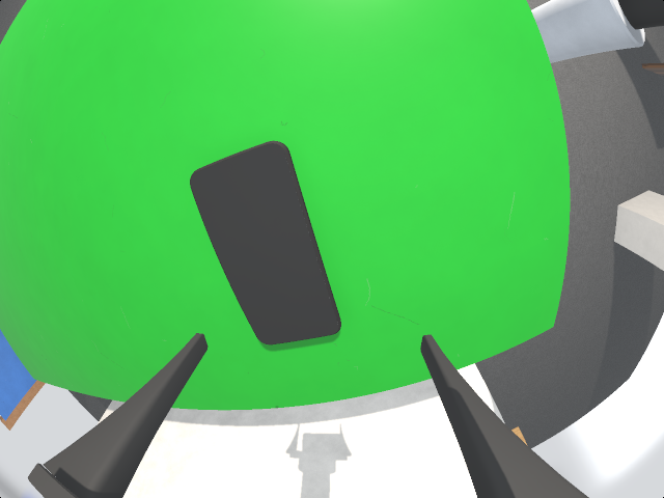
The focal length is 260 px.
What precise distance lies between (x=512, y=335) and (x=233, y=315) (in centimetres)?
26.4

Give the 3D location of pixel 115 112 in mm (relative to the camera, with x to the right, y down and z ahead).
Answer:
(-168, -106, 130)

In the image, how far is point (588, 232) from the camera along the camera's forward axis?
977mm

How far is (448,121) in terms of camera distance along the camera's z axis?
0.14 metres

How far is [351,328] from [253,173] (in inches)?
5.32

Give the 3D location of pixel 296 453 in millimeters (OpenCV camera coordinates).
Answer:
(-83, 478, 465)

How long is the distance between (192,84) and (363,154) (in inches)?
4.87

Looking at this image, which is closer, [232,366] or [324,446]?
[232,366]

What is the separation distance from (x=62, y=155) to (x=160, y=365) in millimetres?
250

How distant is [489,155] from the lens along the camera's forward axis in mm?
144

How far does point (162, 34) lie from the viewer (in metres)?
0.11

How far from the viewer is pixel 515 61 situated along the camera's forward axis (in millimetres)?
116

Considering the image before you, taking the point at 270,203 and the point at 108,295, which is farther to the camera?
the point at 108,295

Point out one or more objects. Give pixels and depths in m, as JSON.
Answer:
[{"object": "phone", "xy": [267, 243], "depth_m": 0.162}]

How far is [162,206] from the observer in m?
0.16

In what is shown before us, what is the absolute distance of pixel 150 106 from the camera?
131mm

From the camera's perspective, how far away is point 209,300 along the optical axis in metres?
0.19

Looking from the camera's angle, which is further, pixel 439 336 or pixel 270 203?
pixel 439 336
